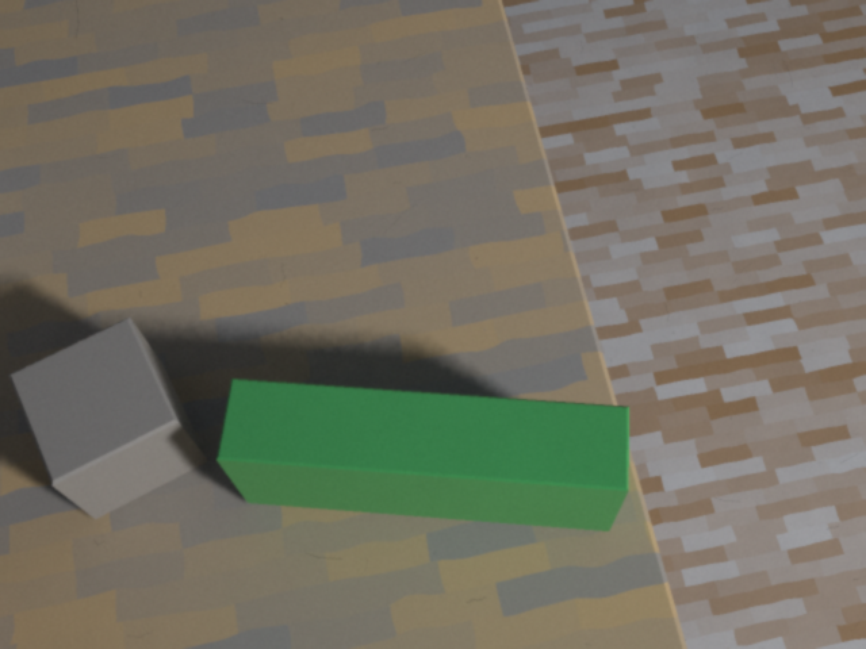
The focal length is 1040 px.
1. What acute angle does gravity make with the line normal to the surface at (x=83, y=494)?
Around 90°
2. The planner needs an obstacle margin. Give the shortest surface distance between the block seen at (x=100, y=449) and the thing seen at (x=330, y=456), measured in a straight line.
Around 2 cm
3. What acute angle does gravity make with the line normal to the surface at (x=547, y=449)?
Around 0°
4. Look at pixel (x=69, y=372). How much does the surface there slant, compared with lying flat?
Around 0°
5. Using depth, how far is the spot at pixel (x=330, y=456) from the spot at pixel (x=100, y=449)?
Around 8 cm
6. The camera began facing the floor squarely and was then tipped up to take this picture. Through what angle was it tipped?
Around 25°
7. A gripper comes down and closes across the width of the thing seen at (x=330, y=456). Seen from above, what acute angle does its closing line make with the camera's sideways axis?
Around 81°
